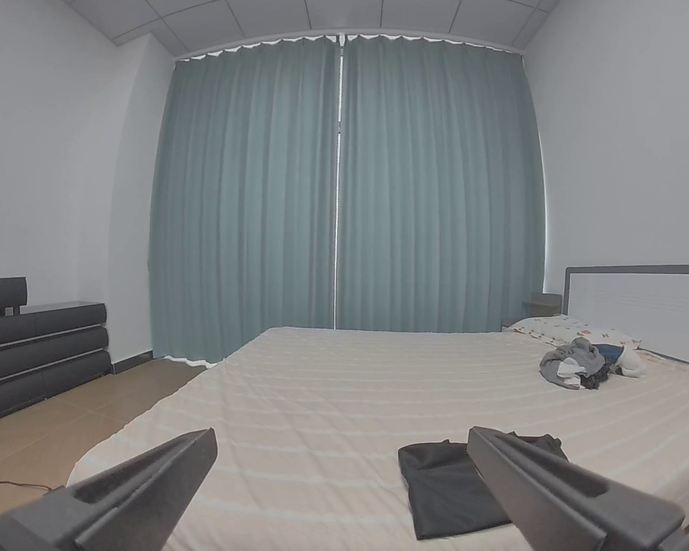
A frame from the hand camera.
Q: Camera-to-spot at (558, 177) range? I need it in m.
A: 1.7 m.
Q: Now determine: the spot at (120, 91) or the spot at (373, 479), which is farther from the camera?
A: The spot at (120, 91).
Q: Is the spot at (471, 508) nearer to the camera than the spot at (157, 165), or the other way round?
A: The spot at (471, 508).
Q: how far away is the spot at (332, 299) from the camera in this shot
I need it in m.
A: 2.0 m.
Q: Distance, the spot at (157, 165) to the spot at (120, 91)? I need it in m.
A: 0.7 m.
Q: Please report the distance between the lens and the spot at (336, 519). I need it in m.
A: 0.3 m.
